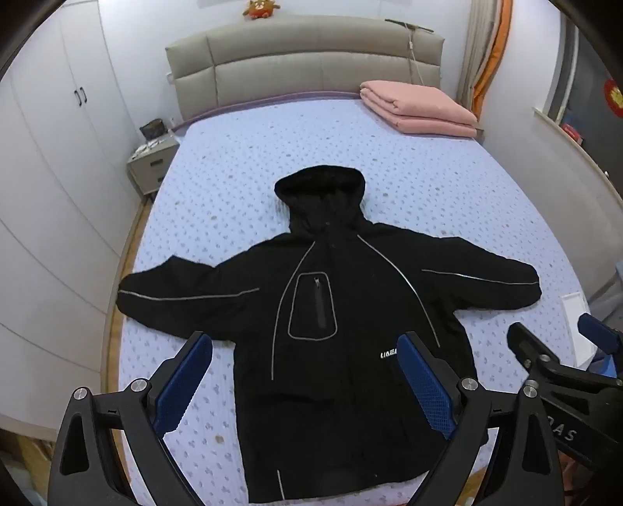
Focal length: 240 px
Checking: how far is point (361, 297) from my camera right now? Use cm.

52

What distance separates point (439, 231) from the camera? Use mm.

655

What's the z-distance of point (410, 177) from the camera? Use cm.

80

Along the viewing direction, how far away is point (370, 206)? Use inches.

28

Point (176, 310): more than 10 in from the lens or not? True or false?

True

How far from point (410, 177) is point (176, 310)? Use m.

0.87

